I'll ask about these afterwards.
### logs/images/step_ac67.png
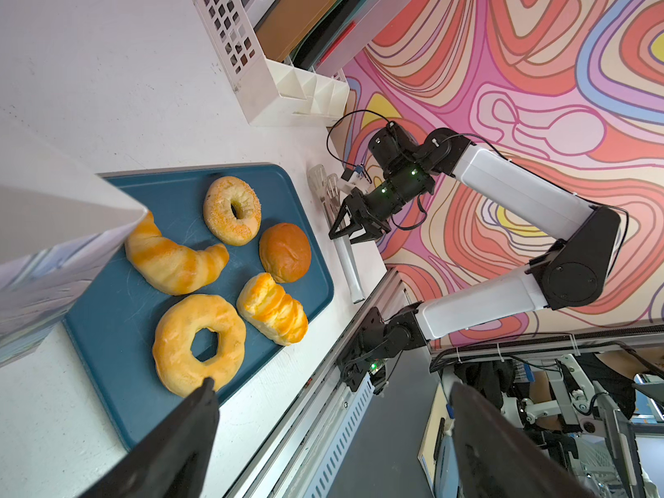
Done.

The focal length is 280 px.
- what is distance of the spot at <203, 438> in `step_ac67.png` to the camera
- ~8.8 cm.
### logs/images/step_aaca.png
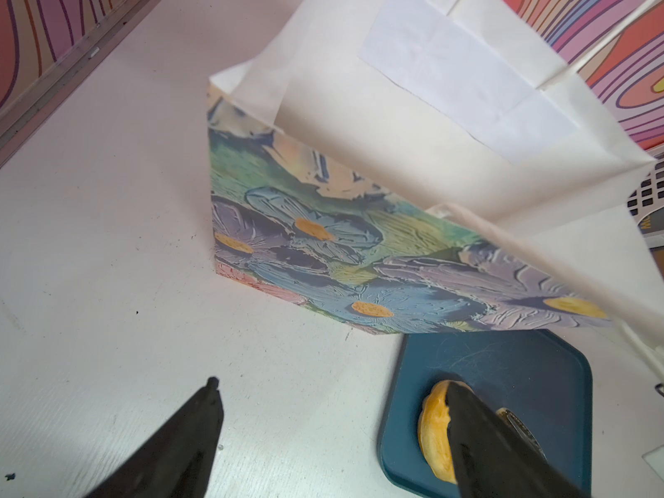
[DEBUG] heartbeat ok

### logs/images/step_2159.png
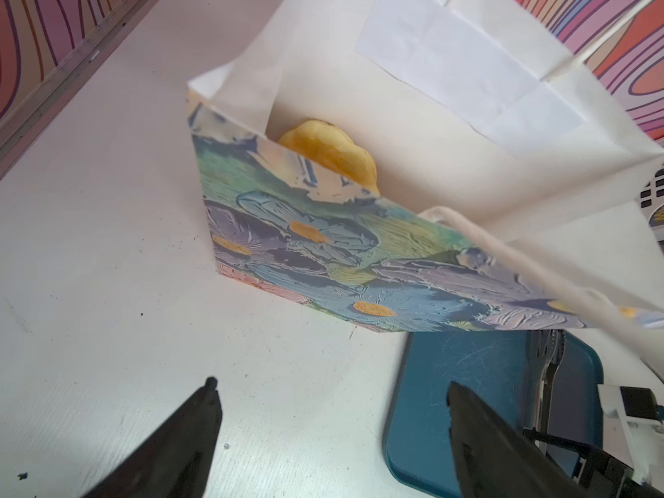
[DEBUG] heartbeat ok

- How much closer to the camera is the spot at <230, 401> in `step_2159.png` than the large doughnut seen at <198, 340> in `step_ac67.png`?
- 4.5 cm.
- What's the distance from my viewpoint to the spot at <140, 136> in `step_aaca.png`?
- ~30.7 cm.
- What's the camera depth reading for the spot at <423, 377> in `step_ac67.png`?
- ~77.2 cm.
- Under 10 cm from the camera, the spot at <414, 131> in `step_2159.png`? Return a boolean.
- False
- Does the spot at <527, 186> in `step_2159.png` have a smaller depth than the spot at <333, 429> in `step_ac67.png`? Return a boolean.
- True
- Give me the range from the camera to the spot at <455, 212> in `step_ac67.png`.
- ~72.4 cm.
